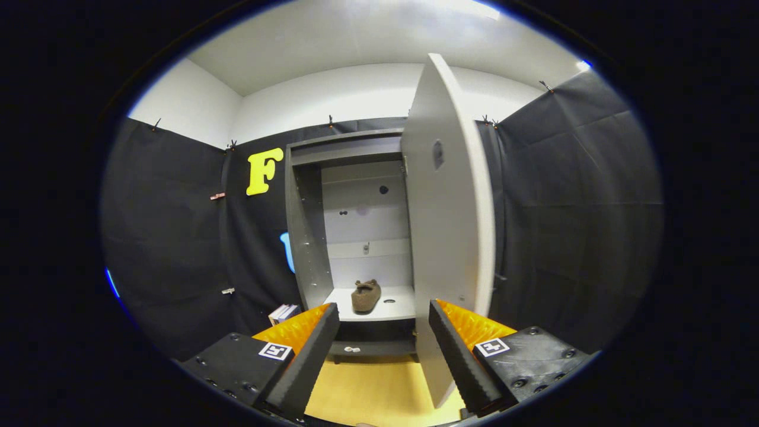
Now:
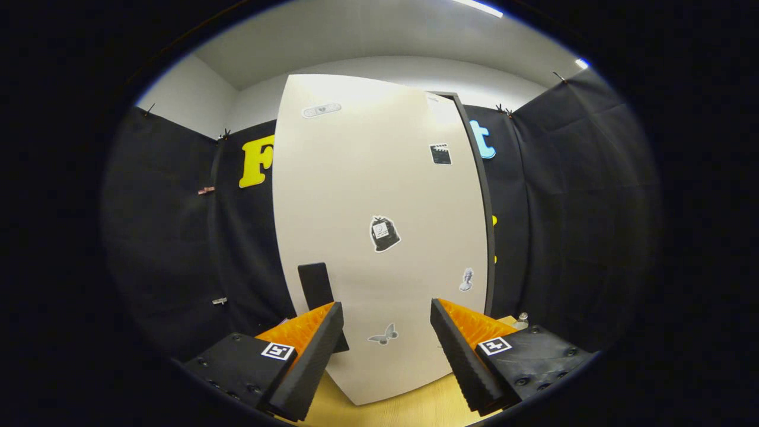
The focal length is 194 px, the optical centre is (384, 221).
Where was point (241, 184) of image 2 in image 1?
[248, 192]
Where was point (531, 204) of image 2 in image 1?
[507, 213]
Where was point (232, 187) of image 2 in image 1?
[240, 194]
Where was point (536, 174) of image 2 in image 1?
[514, 185]
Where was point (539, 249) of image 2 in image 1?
[512, 256]
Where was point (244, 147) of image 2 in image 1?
[250, 159]
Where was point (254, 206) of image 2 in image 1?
[260, 211]
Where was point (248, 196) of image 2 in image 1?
[254, 202]
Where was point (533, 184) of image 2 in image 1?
[510, 195]
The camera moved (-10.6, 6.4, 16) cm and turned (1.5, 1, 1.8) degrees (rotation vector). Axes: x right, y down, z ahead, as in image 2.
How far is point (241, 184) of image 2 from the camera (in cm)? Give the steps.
Same point in image 1: (248, 192)
Lens distortion: too large to triangulate
Depth: about 72.4 cm
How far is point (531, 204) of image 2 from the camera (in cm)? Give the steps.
Same point in image 1: (507, 213)
Lens distortion: too large to triangulate
Depth: about 88.9 cm
